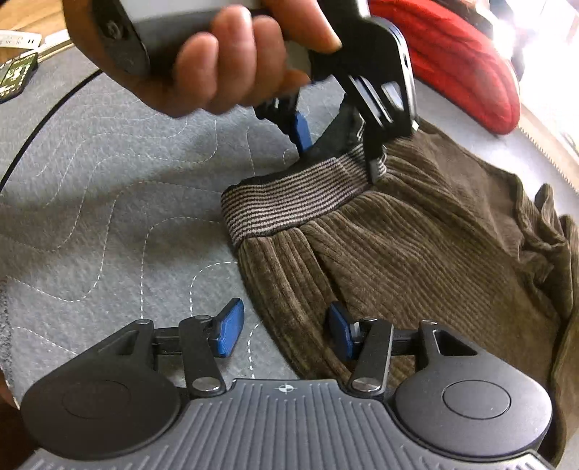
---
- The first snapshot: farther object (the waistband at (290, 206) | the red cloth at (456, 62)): The red cloth.
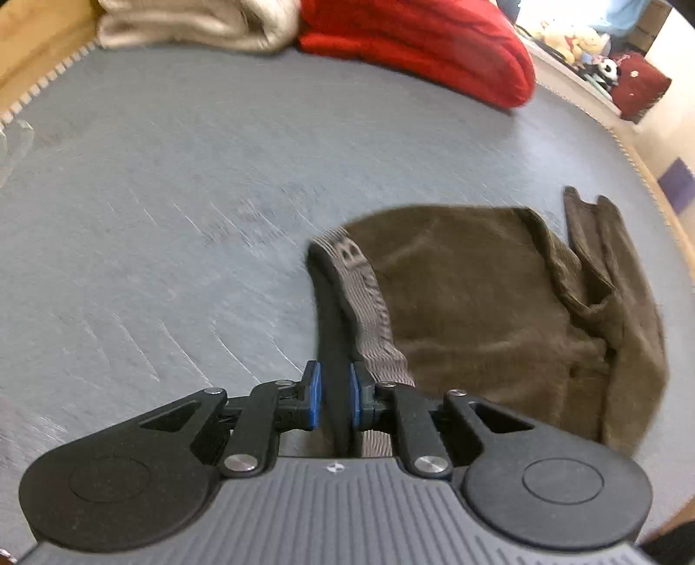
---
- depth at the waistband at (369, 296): 30.2 centimeters.
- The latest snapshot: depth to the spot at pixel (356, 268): 30.6 centimeters.
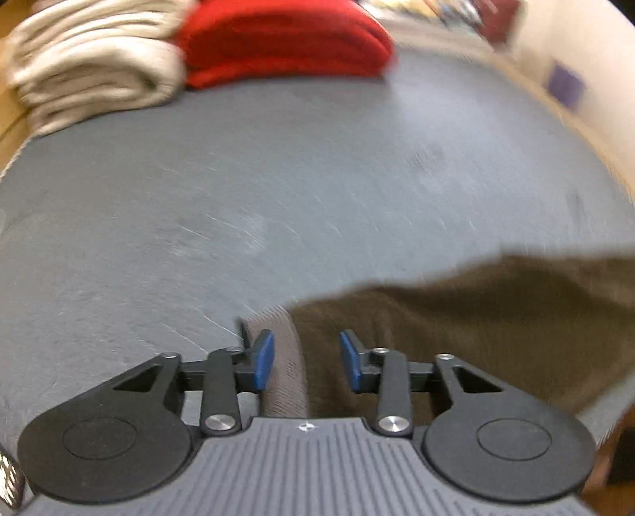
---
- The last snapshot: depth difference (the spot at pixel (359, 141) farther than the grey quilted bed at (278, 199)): 10.9 centimeters.
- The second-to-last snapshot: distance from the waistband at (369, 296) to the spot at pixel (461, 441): 23.0 centimeters.
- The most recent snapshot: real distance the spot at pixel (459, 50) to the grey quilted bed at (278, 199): 153.8 centimeters.
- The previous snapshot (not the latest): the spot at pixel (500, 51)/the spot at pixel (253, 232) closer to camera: The spot at pixel (253, 232).
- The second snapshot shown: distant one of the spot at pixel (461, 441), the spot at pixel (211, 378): The spot at pixel (211, 378).
